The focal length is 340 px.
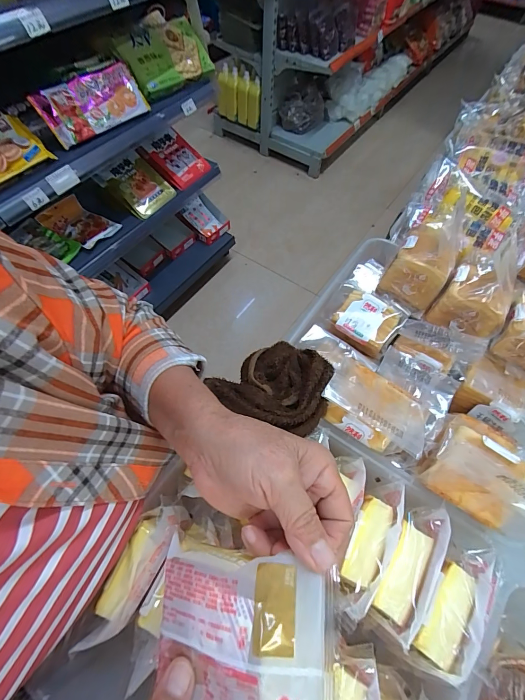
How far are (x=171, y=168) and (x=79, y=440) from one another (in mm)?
946

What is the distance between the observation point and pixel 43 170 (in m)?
0.623

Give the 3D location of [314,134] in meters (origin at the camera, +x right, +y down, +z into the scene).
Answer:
(0.250, -1.029, 1.629)

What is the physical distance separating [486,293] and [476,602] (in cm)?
27.8

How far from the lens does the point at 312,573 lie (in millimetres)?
187

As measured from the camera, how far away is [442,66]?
62.49 inches

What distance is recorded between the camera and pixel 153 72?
2.251ft

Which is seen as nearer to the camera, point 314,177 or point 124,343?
point 124,343

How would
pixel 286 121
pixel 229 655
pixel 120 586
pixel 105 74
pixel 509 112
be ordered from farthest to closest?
pixel 286 121 → pixel 105 74 → pixel 509 112 → pixel 120 586 → pixel 229 655

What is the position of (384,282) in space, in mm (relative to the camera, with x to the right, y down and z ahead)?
(152, -85, 425)

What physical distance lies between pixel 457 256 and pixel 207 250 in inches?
41.99

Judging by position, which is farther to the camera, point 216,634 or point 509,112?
point 509,112

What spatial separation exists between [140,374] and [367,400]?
0.187m

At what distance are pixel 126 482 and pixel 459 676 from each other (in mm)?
277

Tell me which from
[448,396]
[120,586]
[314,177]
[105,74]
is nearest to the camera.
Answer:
[120,586]

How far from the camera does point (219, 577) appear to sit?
194 millimetres

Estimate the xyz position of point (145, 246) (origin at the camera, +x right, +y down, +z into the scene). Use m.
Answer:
(-0.388, -0.344, 1.134)

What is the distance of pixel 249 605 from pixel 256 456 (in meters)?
0.078

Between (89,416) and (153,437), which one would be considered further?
(153,437)

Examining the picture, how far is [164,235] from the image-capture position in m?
1.169

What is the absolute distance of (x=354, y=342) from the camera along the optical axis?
0.409 meters

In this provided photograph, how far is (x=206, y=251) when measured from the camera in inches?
52.38

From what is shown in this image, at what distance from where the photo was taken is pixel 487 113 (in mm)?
538
